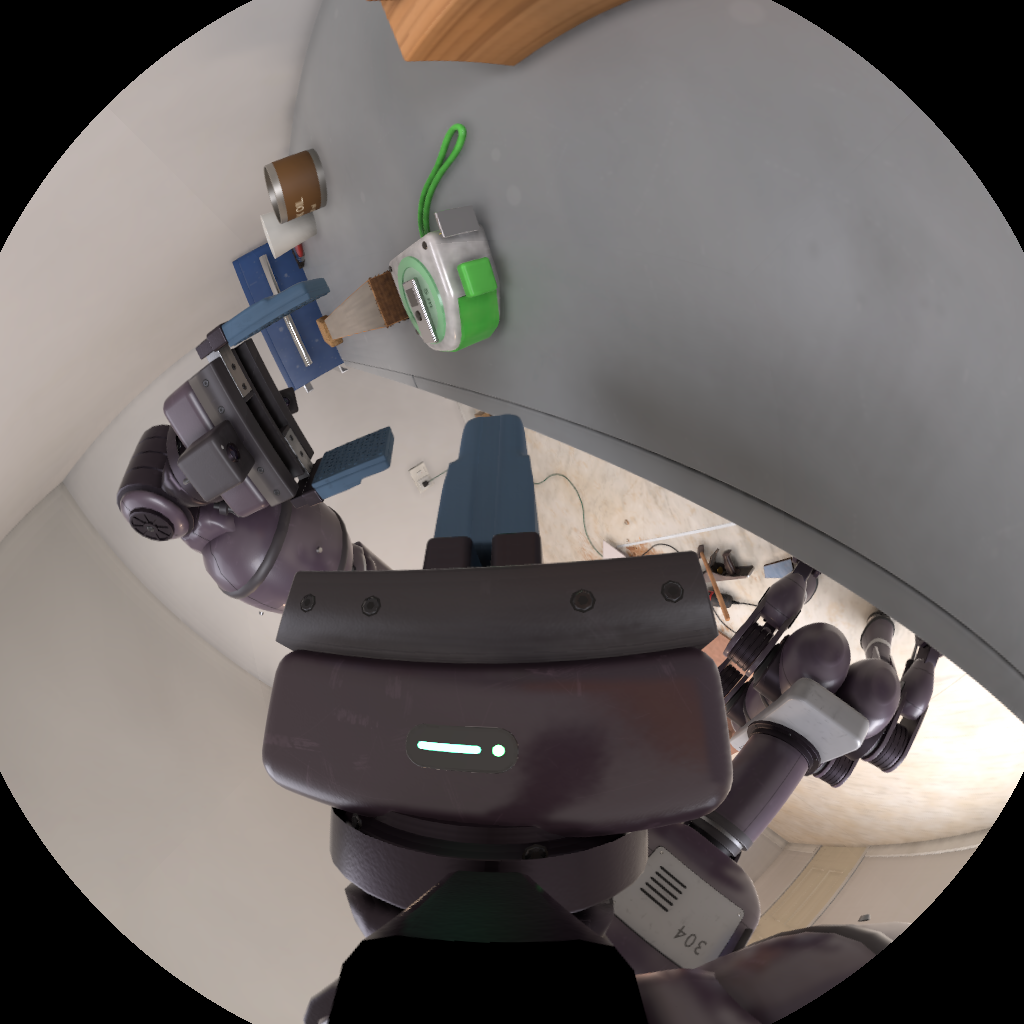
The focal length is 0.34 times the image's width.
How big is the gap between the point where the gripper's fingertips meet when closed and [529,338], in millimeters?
78

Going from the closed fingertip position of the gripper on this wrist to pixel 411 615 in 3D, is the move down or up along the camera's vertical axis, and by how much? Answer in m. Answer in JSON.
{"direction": "down", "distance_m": 0.042}

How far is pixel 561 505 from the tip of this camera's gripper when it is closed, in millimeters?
2005

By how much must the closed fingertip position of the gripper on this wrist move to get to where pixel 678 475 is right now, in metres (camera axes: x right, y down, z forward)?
(0.077, 0.006, 0.009)

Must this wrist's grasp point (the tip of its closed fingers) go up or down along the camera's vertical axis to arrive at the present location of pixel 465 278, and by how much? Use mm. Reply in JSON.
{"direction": "up", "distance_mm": 86}

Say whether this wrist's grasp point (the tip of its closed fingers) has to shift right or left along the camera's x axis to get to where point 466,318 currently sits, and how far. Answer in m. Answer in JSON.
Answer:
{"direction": "left", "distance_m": 0.018}

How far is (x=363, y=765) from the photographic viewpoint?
45 mm

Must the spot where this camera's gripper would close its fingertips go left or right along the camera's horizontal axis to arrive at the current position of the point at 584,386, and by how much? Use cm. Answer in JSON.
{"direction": "right", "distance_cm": 3.9}

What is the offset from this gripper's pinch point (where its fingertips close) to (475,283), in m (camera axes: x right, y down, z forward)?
(-0.013, -0.085, 0.007)

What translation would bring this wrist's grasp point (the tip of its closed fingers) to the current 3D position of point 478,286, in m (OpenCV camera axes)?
(-0.011, -0.084, 0.008)

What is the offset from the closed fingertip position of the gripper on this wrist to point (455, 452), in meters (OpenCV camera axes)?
(-0.402, -0.406, 2.313)

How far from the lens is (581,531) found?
208.3 centimetres

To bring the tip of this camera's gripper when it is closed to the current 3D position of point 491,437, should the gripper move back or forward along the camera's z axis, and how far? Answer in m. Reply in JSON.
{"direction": "back", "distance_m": 0.023}

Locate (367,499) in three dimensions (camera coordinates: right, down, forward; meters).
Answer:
(-0.973, -0.084, 2.193)

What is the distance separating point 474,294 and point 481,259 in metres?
0.018

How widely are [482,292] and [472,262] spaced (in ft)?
0.052

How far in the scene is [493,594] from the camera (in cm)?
6.6

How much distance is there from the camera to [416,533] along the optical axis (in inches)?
99.97

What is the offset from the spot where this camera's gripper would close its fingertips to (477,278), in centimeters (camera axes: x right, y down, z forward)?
(-1.2, -8.7, 0.6)

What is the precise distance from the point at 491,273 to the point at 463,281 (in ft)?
0.047
